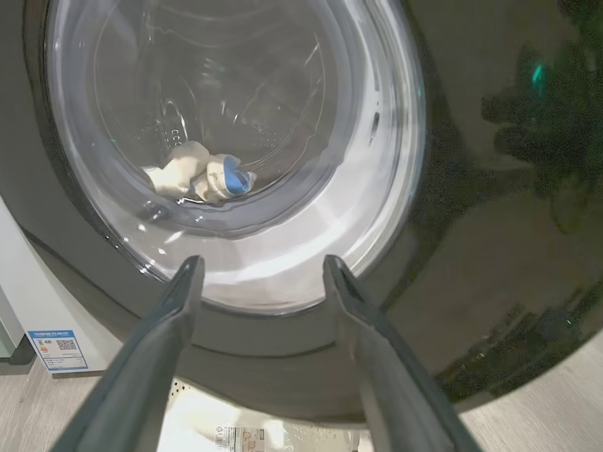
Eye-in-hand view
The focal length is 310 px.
Less than 150cm between the lens and pixel (575,363)?
(A) Yes (B) No

A

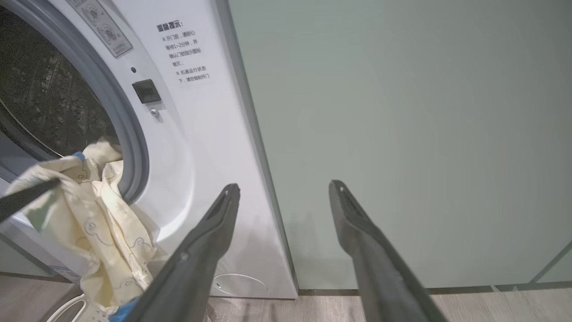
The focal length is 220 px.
Less than 56cm between the lens and the washing machine located at (200,147)?
(A) Yes (B) No

A

